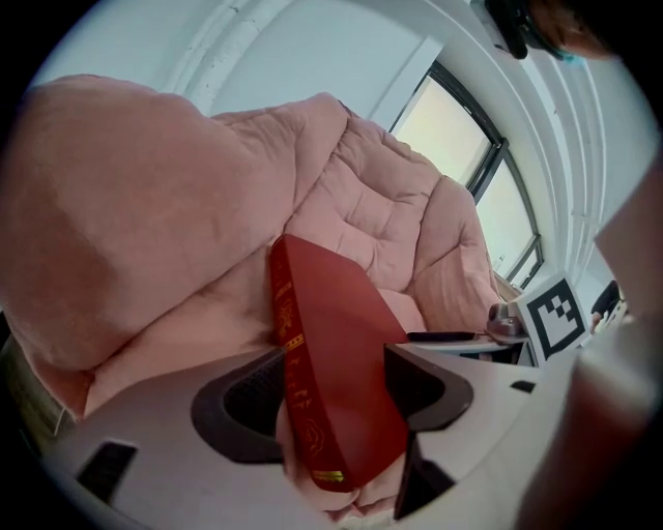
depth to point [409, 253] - 40.2 centimeters
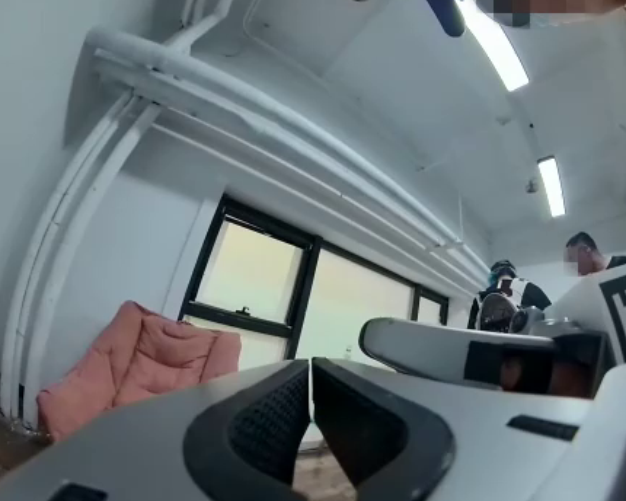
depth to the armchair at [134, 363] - 74.3 centimeters
